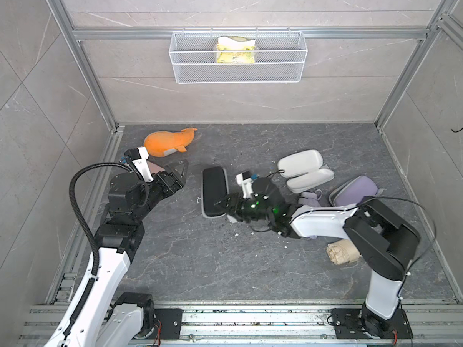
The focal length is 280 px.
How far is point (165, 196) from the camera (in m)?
0.689
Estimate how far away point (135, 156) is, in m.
0.668
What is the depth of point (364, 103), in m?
1.187
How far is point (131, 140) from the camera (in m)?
1.183
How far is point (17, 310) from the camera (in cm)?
72.8
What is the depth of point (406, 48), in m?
0.995
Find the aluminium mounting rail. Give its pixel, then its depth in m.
(427, 324), 0.767 m
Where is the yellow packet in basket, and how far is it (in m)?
(230, 49), 0.888 m
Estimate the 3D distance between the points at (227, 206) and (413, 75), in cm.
85.0
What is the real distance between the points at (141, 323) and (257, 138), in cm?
76.6
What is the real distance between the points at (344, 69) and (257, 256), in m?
0.748
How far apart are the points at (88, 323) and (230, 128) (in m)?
0.893
